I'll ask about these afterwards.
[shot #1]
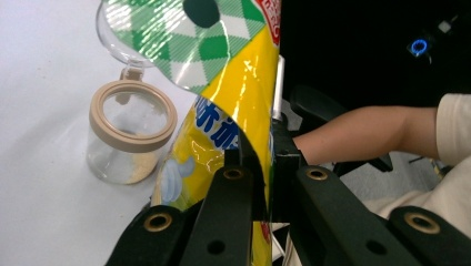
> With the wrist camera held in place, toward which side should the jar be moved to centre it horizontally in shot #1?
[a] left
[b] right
[b]
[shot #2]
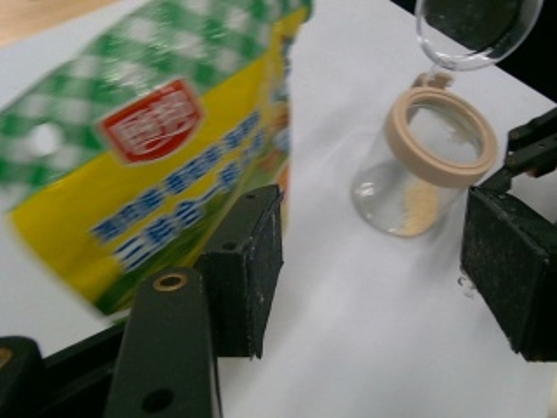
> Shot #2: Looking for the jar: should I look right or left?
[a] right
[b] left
[a]
